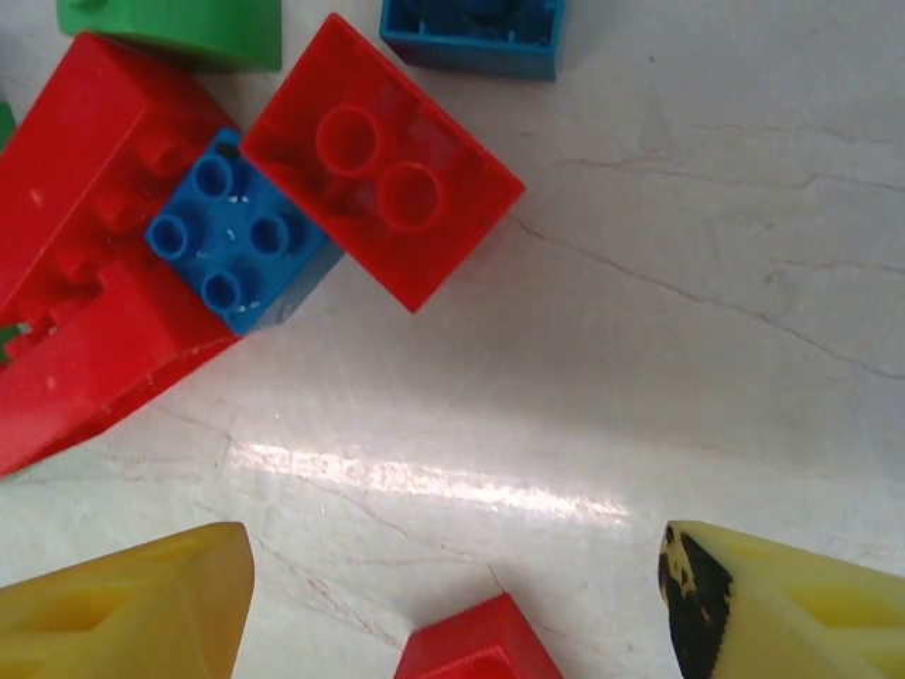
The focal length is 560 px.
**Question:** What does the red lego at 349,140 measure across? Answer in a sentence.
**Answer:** The physical width of the red lego at 349,140 comes out to 3.1 centimetres.

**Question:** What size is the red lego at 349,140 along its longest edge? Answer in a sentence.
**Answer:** The longest side of the red lego at 349,140 is approximately 4.7 centimetres.

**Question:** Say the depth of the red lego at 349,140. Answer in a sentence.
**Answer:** From the viewpoint of this photo, the red lego at 349,140 is 10.8 centimetres away.

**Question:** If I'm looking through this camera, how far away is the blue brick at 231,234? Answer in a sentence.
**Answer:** The distance between the lens and the blue brick at 231,234 is 11.6 centimetres.

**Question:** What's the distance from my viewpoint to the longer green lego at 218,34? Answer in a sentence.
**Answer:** The image puts the longer green lego at 218,34 at a depth of 11.2 centimetres.

